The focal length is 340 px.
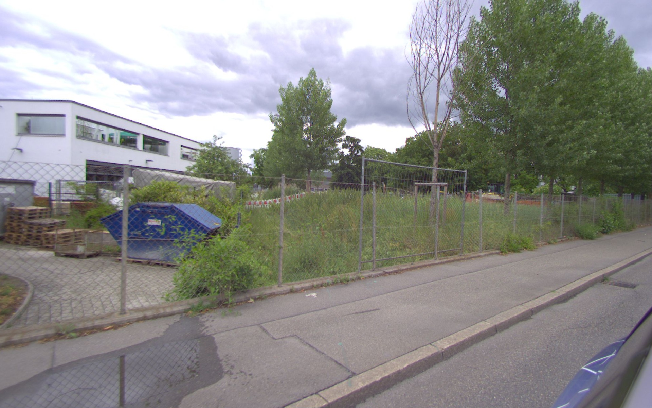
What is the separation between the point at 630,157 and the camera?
17.9 metres

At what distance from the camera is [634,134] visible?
598 inches

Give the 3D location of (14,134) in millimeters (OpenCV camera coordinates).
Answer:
(-20897, -4257, 22906)

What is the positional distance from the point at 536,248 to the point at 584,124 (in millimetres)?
5595

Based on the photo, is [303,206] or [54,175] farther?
[54,175]

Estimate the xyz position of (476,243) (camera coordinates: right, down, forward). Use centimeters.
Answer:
(410, 110, 891)

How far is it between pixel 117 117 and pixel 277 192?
14.0m

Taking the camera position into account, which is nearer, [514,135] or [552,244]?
[552,244]

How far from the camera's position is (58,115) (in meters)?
22.8

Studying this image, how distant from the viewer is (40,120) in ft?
75.1

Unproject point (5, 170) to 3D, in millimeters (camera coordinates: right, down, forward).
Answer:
(-21625, -1917, 23032)

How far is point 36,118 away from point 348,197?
2176 cm

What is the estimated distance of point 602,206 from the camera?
15.0 metres

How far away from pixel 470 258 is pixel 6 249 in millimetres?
16513

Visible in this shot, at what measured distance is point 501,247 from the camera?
9170 mm

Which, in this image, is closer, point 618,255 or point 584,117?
point 618,255

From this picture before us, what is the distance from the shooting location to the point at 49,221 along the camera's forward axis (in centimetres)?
1415

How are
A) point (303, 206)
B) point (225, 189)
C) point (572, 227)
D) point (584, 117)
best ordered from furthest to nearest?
point (303, 206), point (225, 189), point (572, 227), point (584, 117)

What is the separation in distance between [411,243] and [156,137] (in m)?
30.2

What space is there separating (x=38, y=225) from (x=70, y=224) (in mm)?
1873

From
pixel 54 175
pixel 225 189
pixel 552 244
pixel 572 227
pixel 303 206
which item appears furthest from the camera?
pixel 54 175

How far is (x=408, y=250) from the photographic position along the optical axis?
32.5ft

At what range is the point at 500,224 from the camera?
30.7 ft
